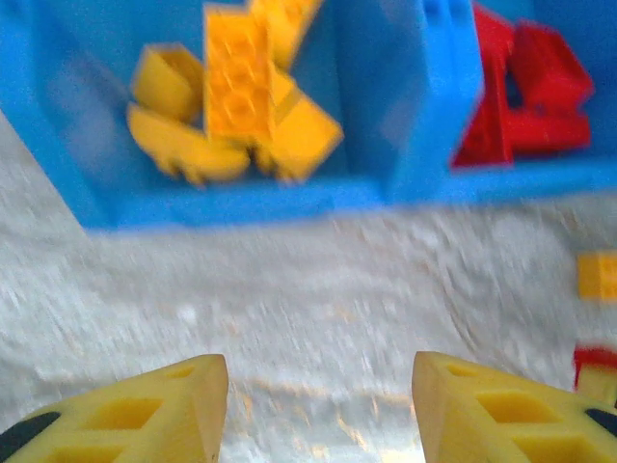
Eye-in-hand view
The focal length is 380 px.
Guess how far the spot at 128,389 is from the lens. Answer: About 7 centimeters.
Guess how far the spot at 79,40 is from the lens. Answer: About 15 centimeters.
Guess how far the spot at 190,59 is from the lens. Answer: About 22 centimeters.
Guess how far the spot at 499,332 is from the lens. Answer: About 26 centimeters.
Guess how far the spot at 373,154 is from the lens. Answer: About 20 centimeters.
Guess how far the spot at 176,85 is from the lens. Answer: About 20 centimeters.
